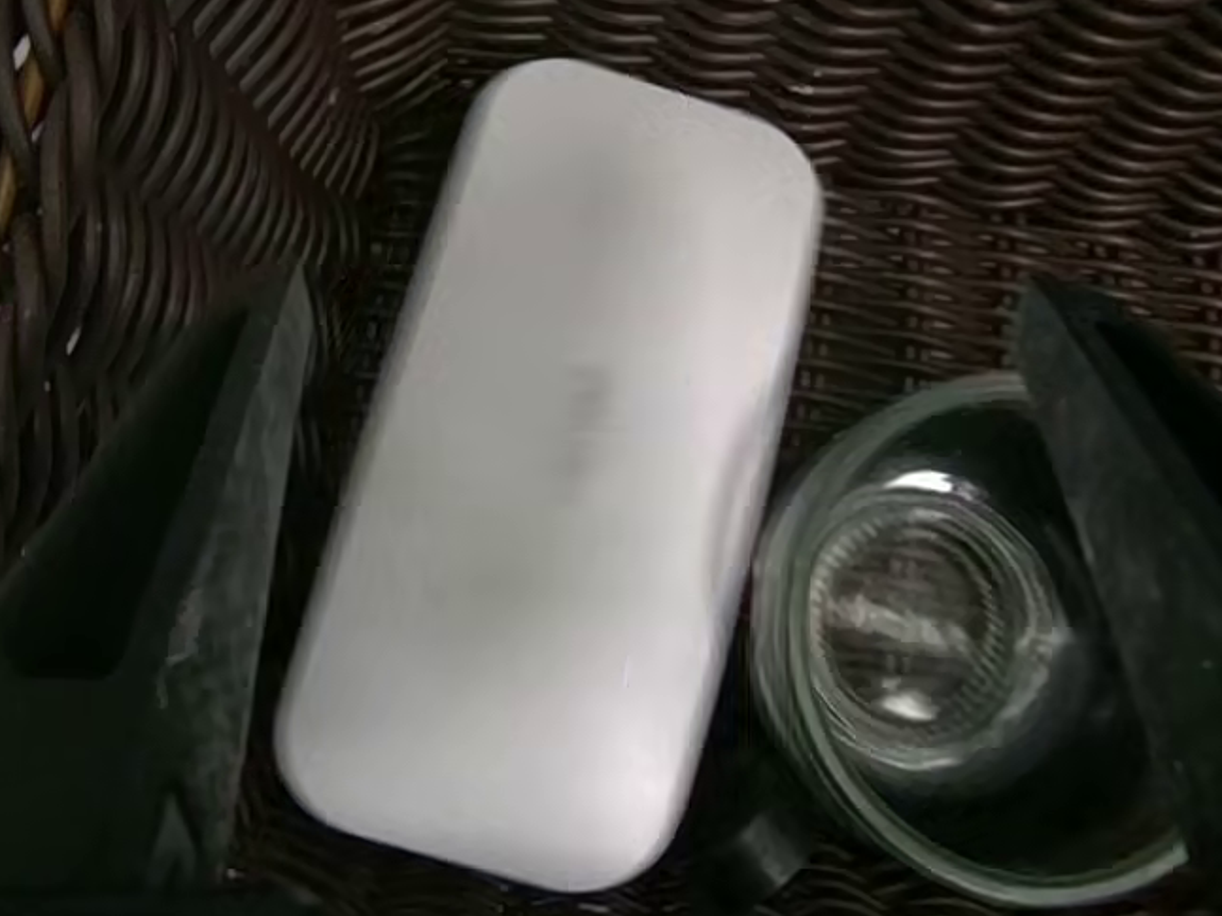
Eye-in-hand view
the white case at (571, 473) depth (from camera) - 19.8 centimetres
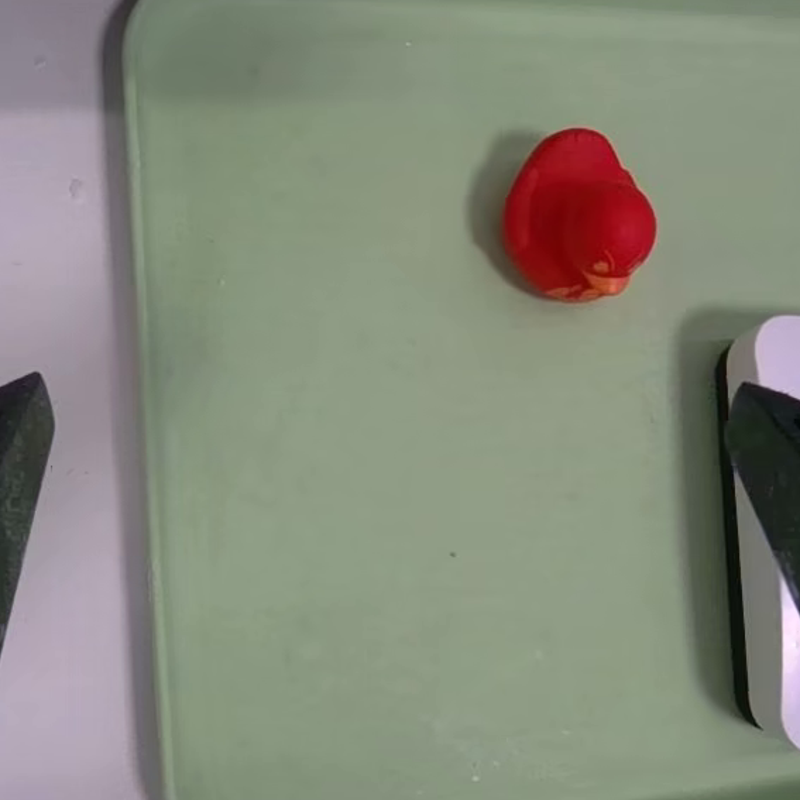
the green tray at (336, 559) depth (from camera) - 26.2 centimetres
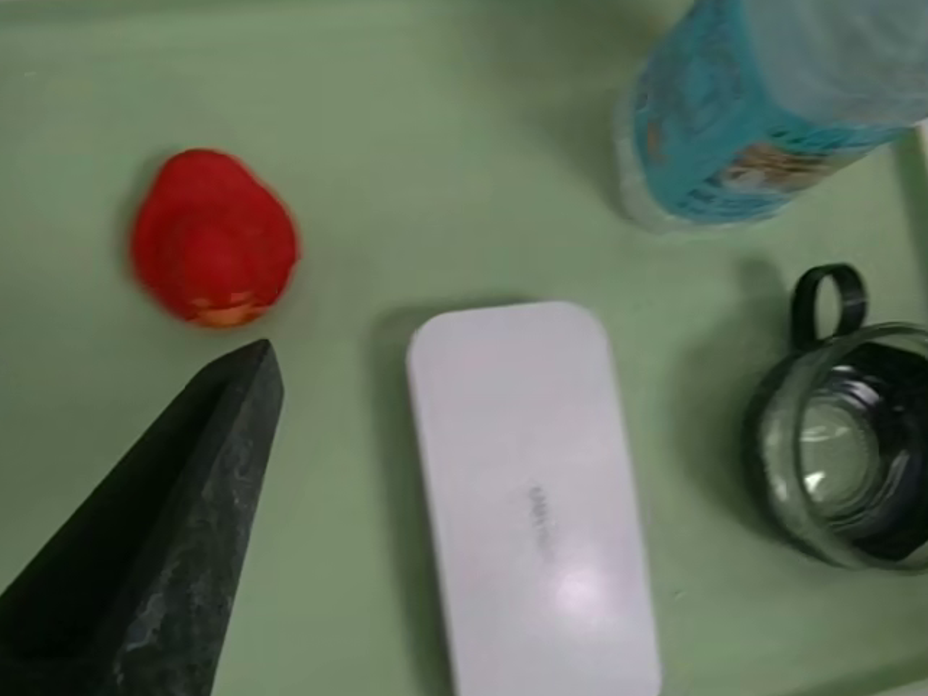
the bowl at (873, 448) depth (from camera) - 32.7 centimetres
